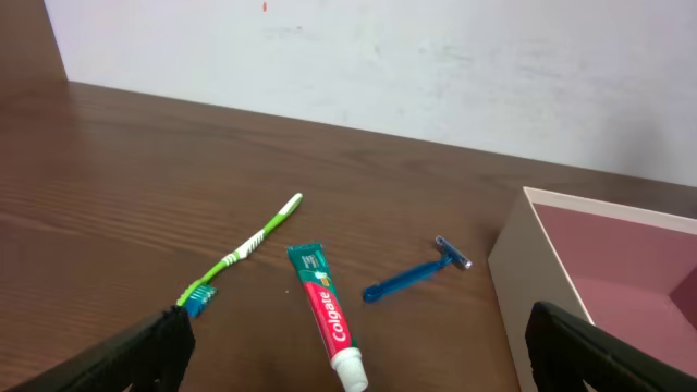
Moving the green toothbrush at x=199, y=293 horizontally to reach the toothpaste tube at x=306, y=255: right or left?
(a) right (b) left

(a)

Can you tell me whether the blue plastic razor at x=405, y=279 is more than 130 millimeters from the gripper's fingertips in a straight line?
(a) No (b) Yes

(b)

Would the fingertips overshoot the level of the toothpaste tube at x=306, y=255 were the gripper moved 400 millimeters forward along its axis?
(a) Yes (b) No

(a)

